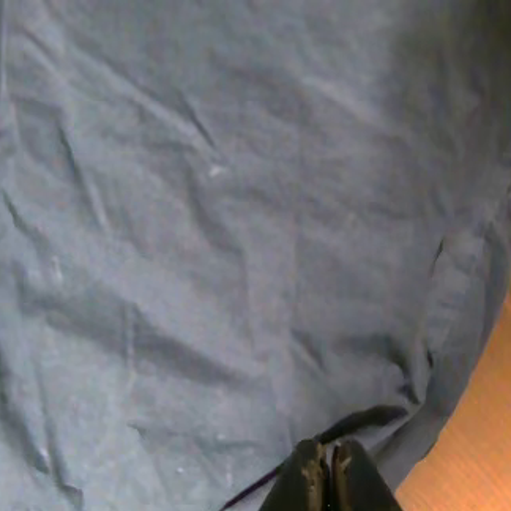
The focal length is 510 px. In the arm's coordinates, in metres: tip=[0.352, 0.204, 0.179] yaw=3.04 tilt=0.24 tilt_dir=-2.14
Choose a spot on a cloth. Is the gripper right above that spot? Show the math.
Cloth: pixel (174, 234)
Spot straight below the gripper: (292, 273)
Offset right in the image ≈ -0.058 m
Offset up in the image ≈ 0.017 m
Image right, in the arm's axes = (cos(yaw), sin(yaw)) = (cos(3.04), sin(3.04)) = (-0.995, 0.101)
Image up, in the arm's axes = (-sin(yaw), cos(yaw)) = (-0.101, -0.995)
Move = offset right · image right + offset up · image up = -0.058 · (-0.995, 0.101) + 0.017 · (-0.101, -0.995) = (0.056, -0.023) m
Goal = tip + move = (0.352, 0.204) + (0.056, -0.023) = (0.408, 0.181) m
Distance to move = √(0.056² + (-0.023)²) = 0.061 m
Lined up (within 0.02 m)? 0.061 ≥ 0.02, so no
